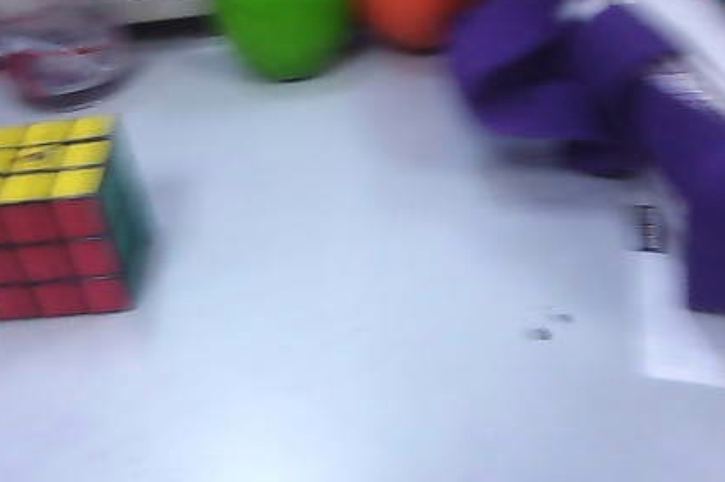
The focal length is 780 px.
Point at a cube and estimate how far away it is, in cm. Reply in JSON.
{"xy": [41, 202], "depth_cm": 27.7}
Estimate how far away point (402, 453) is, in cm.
24.8
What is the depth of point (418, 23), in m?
0.42
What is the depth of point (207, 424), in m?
0.26
